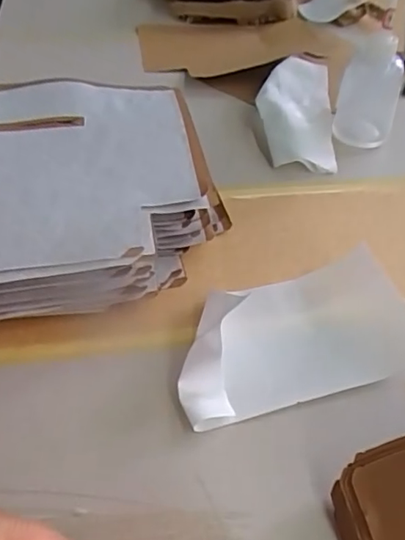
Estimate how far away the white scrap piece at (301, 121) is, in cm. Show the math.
Endpoints: (297, 56), (308, 169)
True span: about 13.0 cm
Span in the image = sqrt((308 - 297)^2 + (169 - 56)^2) = 114 px
Focal length: about 530 px
Depth = focal length * true span / span in the image = 530 * 13.0 / 114 = 60.4 cm
